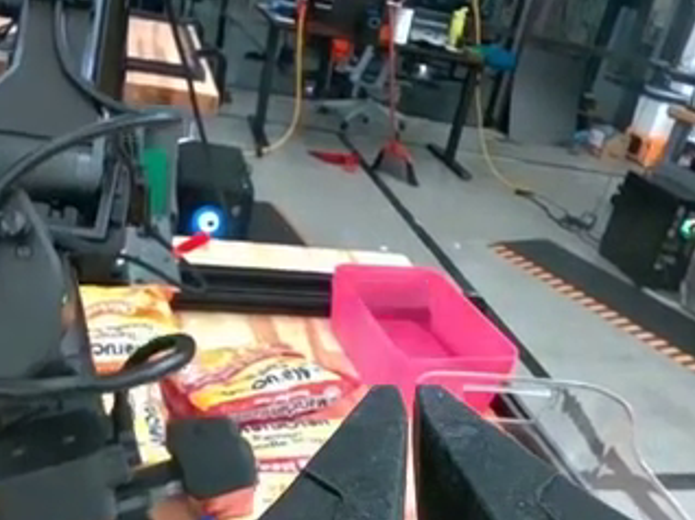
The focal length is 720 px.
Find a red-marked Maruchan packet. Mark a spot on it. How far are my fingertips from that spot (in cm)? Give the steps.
Where the fingertips would meet: pixel (423, 424), depth ≈ 10.9 cm
Red-marked Maruchan packet: pixel (243, 383), depth ≈ 56.3 cm
Ahead = object depth - fingertip depth = 56.3 - 10.9 = 45.4 cm
Right of the fingertips ≈ -9.7 cm
Down from the fingertips ≈ 4.5 cm
Straight-line distance = sqrt(ahead^2 + right^2 + down^2) = sqrt(45.4^2 + (-9.7)^2 + 4.5^2) = 46.6 cm
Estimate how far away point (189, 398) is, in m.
0.544
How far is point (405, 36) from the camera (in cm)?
425.0
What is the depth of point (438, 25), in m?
4.391
